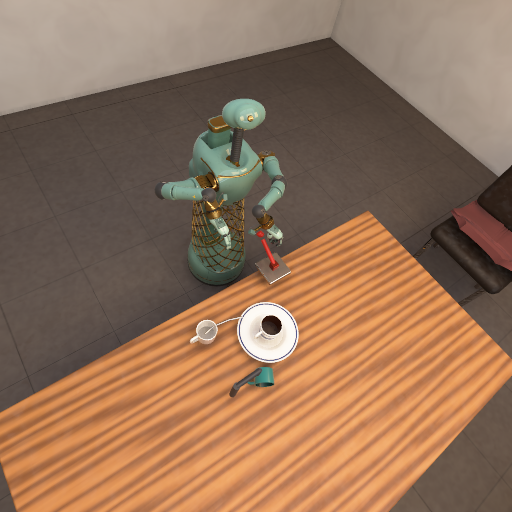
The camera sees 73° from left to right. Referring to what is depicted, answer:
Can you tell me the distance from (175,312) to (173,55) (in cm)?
260.0

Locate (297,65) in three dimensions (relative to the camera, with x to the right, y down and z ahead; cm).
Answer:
(47.7, -219.1, 400.5)

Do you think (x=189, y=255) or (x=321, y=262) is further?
(x=189, y=255)

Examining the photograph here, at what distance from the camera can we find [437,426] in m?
1.430

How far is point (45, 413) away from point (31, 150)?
2328 millimetres

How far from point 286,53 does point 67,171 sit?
286.6cm

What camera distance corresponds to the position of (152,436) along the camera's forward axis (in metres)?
1.255

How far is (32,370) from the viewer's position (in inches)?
77.86

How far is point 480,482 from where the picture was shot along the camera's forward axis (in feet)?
6.702

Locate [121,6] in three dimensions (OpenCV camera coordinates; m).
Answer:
(-1.087, -2.017, 2.815)

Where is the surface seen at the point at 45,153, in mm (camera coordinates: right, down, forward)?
(-1684, -820, 2785)

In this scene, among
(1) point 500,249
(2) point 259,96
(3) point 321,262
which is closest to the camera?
(3) point 321,262

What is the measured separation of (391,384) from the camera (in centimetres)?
149.0

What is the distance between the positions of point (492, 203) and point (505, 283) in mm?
561

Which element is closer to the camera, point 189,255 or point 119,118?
point 189,255

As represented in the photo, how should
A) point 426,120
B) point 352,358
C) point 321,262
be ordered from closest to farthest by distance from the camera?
point 352,358 → point 321,262 → point 426,120

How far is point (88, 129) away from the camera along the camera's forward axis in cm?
299.0

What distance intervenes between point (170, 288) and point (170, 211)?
0.655 meters

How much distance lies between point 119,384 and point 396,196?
9.065 feet

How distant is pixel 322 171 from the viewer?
3.174 meters

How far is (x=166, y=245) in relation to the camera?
2528 mm

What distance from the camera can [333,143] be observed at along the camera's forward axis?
339.9 centimetres

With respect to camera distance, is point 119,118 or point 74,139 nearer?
point 74,139
